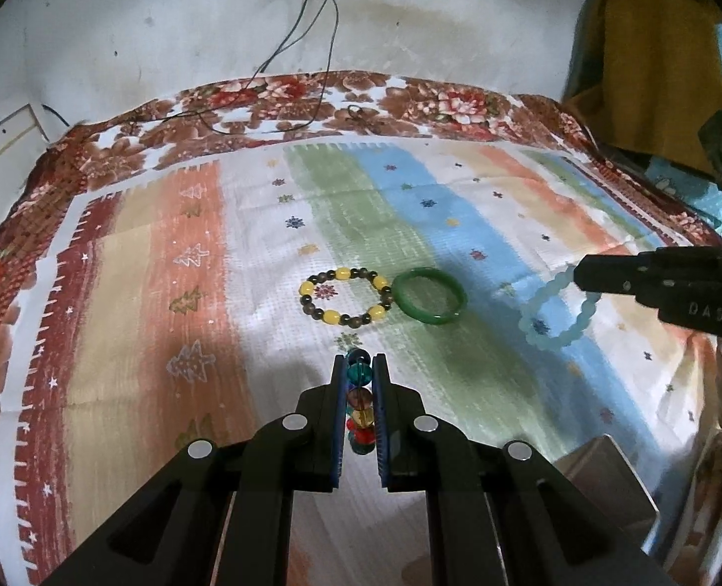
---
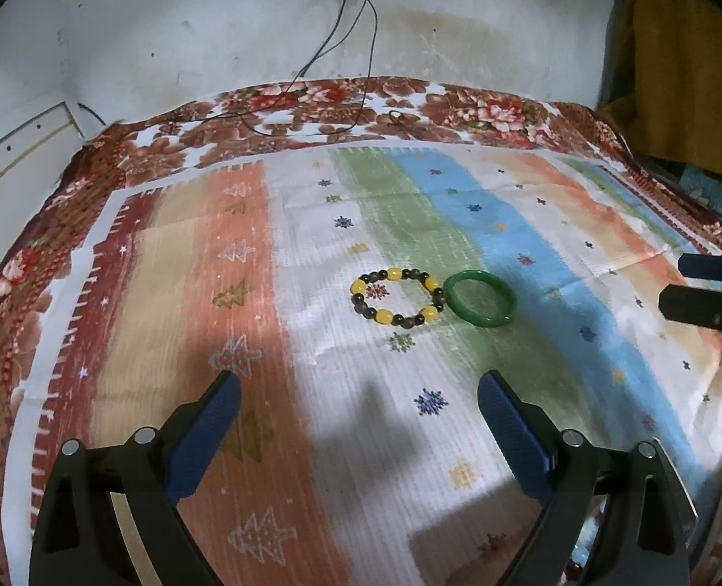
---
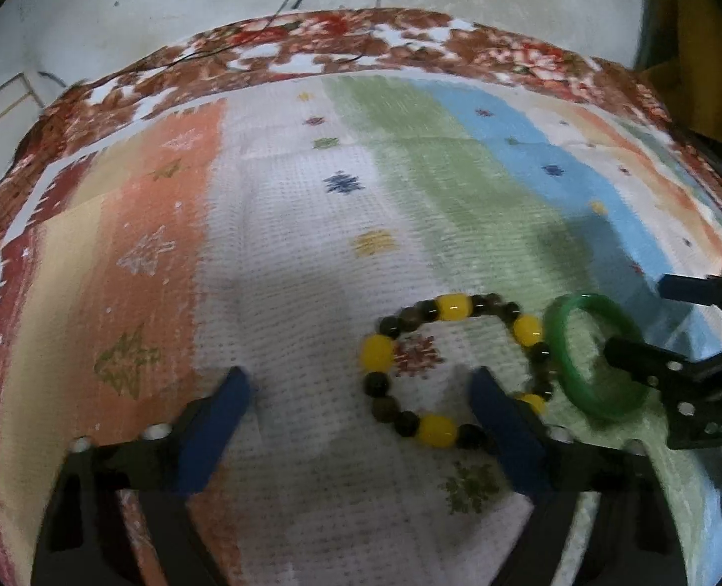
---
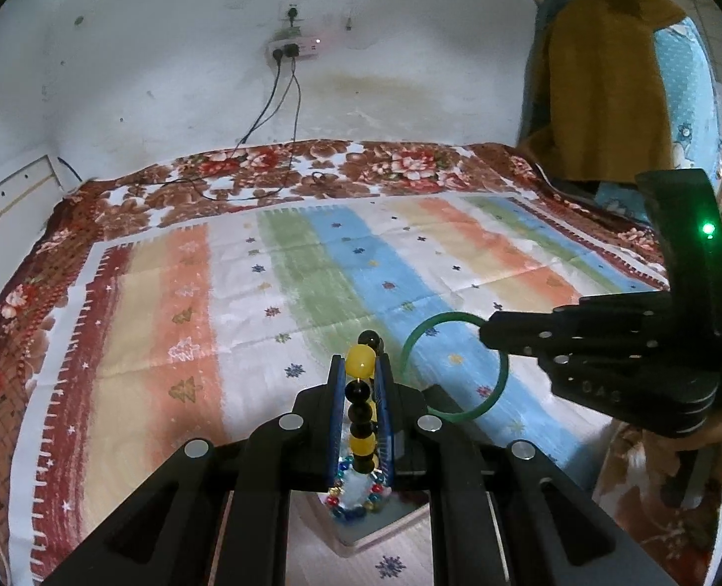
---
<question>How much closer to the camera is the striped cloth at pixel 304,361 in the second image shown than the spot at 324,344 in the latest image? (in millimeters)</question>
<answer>157</answer>
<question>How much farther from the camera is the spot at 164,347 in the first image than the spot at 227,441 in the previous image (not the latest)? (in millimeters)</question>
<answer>136</answer>
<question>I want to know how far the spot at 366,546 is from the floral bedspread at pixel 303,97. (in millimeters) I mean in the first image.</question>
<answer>902</answer>
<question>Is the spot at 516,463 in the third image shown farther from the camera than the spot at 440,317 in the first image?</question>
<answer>No</answer>
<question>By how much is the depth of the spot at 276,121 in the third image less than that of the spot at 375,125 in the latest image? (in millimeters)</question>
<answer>835</answer>
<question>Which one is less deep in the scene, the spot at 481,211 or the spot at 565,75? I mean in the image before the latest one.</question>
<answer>spot at 481,211</answer>
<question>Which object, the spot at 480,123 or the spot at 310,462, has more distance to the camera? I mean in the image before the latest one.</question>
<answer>spot at 480,123</answer>
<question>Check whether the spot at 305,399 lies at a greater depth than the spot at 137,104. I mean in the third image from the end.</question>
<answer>No</answer>
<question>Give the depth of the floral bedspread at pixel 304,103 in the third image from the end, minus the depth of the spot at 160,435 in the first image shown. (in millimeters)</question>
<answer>536</answer>
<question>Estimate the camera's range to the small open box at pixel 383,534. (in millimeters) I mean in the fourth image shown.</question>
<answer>149</answer>
